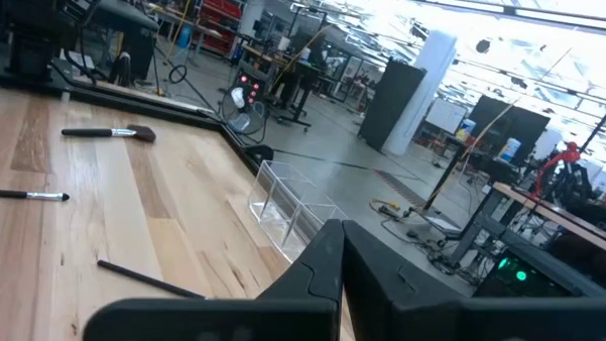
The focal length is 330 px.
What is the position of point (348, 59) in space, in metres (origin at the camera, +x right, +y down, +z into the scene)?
(0.767, -1.870, 5.489)

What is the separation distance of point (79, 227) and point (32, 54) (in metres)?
0.408

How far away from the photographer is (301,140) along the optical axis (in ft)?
14.921

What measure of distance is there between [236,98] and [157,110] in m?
2.882

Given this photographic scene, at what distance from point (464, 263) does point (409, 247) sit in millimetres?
536

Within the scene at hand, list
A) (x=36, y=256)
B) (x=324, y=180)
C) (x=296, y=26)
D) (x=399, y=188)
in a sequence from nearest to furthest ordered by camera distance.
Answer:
(x=36, y=256), (x=324, y=180), (x=399, y=188), (x=296, y=26)

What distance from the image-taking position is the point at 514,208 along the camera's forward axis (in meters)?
2.586

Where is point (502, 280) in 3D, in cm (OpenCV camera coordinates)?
(143.4, 79.3, 228.9)

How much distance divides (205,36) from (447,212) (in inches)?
168.81

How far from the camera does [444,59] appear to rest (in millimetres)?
4941

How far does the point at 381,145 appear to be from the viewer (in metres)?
5.496

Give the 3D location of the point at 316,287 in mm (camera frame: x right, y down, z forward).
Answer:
(3, 22, 63)

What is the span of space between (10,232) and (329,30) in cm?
560.5

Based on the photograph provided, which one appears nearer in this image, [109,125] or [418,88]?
[109,125]

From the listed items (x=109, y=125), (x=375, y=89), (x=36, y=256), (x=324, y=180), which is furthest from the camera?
(x=375, y=89)

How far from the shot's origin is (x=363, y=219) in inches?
117.38

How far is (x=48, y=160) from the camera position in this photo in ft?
1.370

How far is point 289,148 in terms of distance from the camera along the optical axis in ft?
13.024

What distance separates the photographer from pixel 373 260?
0.075 metres

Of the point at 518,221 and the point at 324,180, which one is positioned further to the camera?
the point at 324,180

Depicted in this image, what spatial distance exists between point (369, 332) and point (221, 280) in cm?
30.6

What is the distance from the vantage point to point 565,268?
2157 millimetres

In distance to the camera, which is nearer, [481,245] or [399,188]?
[481,245]
